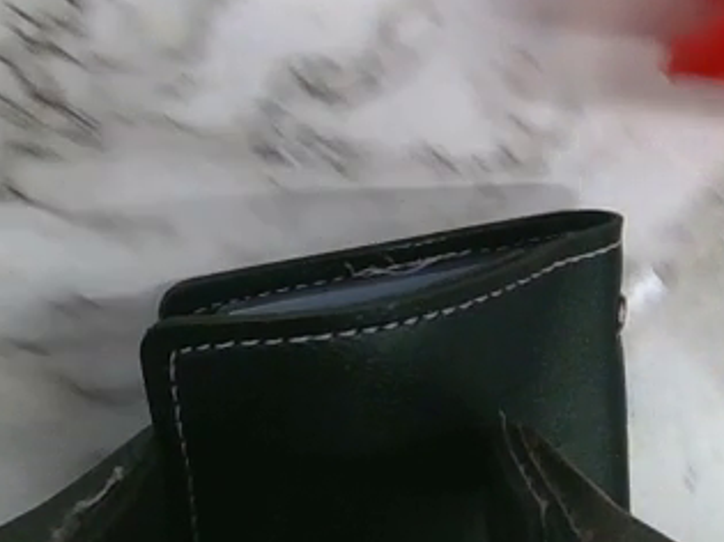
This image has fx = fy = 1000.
1. Depth of the surface at 332,180 from the viewer? I need it in mm. Reply in plain English.
About 150 mm from the camera.
2. How far is the surface at 368,506 from where the picture was taken? I need it in mm. Reply in plain English.
It's roughly 137 mm from the lens.
3. Can you tell how far the surface at 155,145 is from the camera? I need it in mm. Reply in plain English.
The depth is 141 mm.
4. Distance of the surface at 21,120 from the lens? I need it in mm. Reply in plain English.
Around 135 mm.
